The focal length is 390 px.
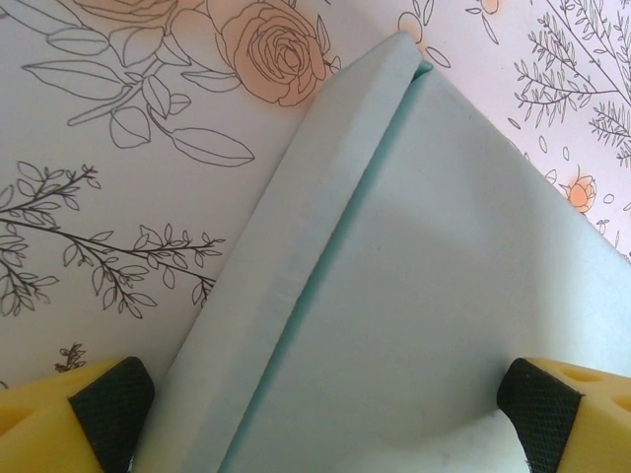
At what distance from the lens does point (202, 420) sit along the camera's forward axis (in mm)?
64

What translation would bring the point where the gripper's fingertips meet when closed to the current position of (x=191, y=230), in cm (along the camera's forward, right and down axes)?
(0.2, -3.3, -3.6)

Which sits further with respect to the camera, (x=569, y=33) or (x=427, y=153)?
(x=569, y=33)

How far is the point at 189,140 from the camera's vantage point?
0.093 metres

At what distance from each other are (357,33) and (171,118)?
0.059 m

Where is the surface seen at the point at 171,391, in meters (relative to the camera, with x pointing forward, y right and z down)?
(0.085, -0.033, 0.035)

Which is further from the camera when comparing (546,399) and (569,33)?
(569,33)

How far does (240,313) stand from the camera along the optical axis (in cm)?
7.1

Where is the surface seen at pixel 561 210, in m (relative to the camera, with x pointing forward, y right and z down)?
(0.098, 0.063, -0.007)

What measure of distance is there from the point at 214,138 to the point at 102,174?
0.027m

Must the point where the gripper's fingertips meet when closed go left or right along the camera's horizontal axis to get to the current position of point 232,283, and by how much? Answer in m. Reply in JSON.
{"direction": "left", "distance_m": 0.021}

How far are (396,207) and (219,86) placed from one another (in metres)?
0.054

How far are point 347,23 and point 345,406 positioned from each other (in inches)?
3.92

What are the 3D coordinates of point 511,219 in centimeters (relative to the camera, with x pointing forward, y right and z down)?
(9.1, 4.6, -0.4)

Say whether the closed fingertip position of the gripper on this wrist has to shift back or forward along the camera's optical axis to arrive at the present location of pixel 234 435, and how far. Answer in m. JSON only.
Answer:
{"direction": "back", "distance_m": 0.028}

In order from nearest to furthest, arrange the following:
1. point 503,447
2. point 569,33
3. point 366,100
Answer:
point 366,100 < point 503,447 < point 569,33

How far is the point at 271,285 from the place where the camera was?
0.223 ft

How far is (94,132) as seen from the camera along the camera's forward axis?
0.084m

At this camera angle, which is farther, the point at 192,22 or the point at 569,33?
the point at 569,33

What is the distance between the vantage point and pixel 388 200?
77mm

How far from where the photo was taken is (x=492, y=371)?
0.091 meters

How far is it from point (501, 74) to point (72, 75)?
133mm

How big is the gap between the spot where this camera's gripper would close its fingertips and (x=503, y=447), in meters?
0.048

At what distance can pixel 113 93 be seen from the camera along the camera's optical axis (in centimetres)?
8.5

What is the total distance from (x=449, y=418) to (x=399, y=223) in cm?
4.6

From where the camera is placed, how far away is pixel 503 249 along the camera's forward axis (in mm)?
90

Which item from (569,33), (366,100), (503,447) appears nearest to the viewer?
(366,100)
